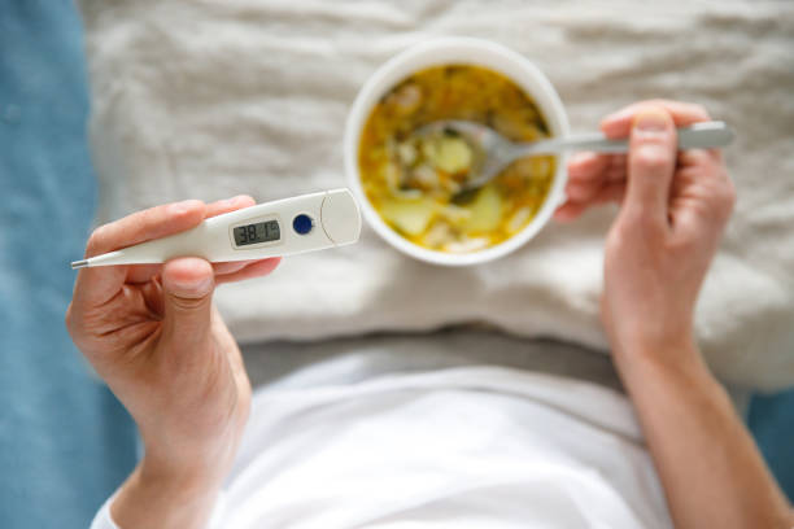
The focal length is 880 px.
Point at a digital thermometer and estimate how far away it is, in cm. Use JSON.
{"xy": [253, 234], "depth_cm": 37.9}
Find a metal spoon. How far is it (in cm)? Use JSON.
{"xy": [594, 140], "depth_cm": 47.3}
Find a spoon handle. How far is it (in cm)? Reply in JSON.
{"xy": [606, 145], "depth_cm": 47.6}
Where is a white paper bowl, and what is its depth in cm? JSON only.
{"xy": [437, 58], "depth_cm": 48.3}
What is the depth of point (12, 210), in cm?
60.2
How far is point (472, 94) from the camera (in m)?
0.50
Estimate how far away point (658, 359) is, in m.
0.49
